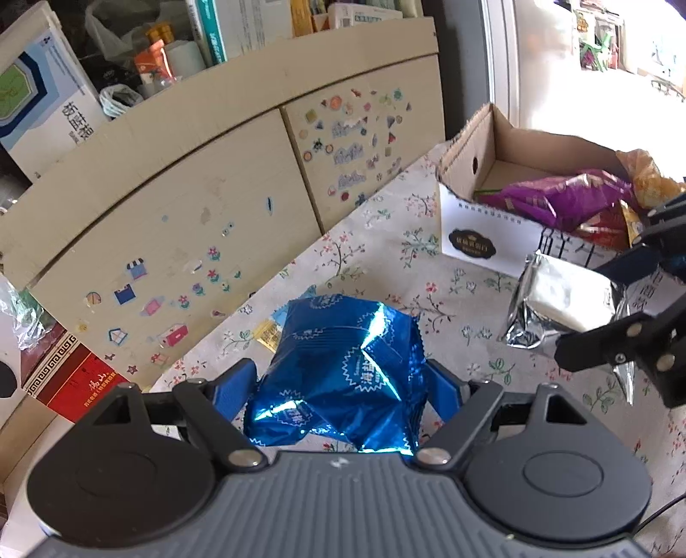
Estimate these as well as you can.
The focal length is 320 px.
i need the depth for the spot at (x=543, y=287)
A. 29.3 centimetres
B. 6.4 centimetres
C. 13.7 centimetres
C. 13.7 centimetres
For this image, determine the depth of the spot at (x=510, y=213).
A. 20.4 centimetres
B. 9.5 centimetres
A. 20.4 centimetres
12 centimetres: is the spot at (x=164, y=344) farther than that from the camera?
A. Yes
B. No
A. Yes
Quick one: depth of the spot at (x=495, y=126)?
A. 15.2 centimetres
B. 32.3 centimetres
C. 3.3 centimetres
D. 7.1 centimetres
B. 32.3 centimetres
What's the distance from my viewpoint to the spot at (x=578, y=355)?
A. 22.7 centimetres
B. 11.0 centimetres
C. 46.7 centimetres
B. 11.0 centimetres
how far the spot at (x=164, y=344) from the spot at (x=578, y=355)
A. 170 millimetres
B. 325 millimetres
B. 325 millimetres
